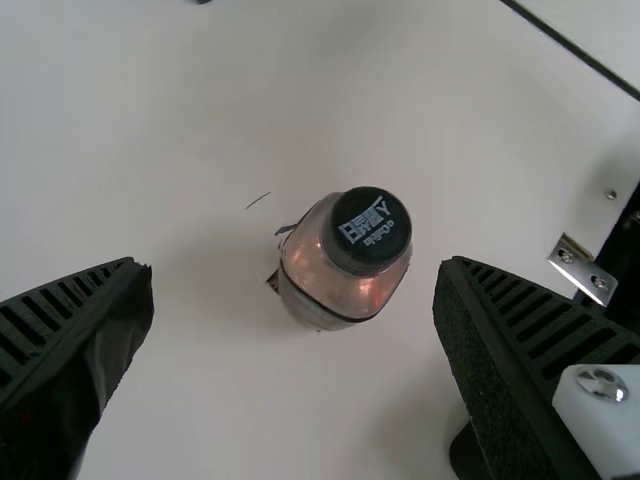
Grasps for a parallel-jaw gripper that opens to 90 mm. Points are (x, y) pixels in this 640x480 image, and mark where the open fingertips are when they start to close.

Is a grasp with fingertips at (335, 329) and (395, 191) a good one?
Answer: Yes

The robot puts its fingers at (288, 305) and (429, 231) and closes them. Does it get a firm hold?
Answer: Yes

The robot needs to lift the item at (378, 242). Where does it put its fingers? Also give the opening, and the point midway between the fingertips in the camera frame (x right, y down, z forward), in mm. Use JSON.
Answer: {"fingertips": [[267, 237], [421, 233]], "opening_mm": 81, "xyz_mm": [14, 0, 199]}

